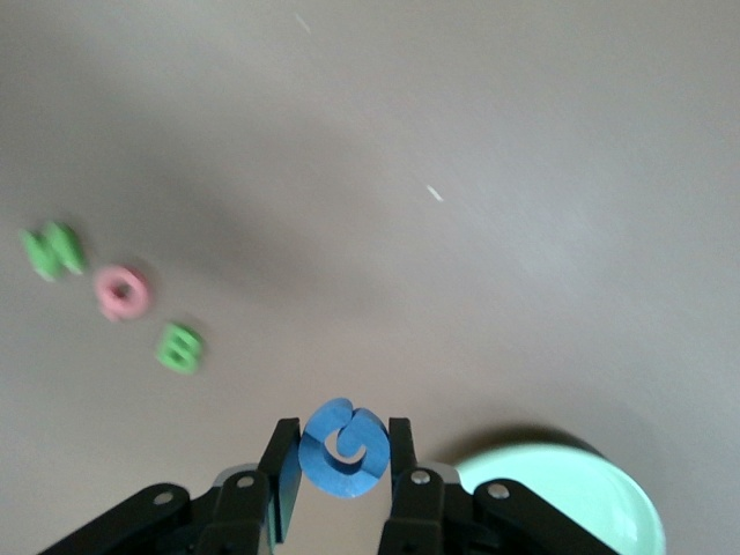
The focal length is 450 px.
Please tell me the depth of the blue letter at pixel 342,444 as seen from the camera. Answer: about 14.7 cm
please estimate depth for the spot at 399,230 Answer: about 30.3 cm
What's the camera's distance to the pale green plate at pixel 565,500? Answer: about 35.1 cm
Camera-to-spot at 397,157 range? Answer: about 29.2 cm
Guess how far the spot at 510,34 is from the lens. Answer: about 27.4 cm
What's the z-distance of the spot at 417,197 from the camera? Answer: about 29.8 cm
